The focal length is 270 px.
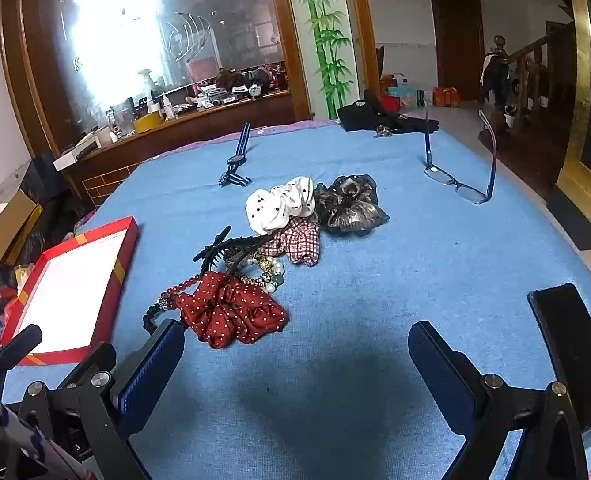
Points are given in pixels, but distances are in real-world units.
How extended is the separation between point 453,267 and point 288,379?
0.677 ft

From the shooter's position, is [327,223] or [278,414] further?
[327,223]

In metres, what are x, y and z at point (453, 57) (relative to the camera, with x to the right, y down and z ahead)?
(2.541, -2.954, 3.071)

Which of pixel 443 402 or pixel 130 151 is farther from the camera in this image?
pixel 130 151

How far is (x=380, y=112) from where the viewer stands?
2.006 ft

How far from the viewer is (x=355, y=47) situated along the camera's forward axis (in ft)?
2.584

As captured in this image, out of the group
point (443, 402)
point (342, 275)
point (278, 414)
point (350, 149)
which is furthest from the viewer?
point (350, 149)

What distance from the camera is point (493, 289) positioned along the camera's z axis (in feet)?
0.740

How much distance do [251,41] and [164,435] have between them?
1.107m

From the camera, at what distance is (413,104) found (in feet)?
11.176

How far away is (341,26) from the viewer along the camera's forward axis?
2.487 ft

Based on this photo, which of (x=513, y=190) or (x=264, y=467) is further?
(x=513, y=190)

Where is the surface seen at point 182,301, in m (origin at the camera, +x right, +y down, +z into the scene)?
(-0.107, 0.058, 0.236)

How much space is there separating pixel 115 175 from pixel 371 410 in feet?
4.069

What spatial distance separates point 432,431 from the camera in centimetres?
14.5

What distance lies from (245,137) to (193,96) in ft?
1.844

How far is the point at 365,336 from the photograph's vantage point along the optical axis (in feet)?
0.734

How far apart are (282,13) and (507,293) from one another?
92.6 centimetres

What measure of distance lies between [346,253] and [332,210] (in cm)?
5.2

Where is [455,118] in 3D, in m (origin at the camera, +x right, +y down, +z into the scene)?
(2.119, -1.625, 2.890)

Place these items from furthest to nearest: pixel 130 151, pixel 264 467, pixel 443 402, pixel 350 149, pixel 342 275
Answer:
1. pixel 130 151
2. pixel 350 149
3. pixel 342 275
4. pixel 264 467
5. pixel 443 402

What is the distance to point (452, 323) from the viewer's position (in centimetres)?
21.2

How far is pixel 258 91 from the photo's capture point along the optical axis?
2.486 ft
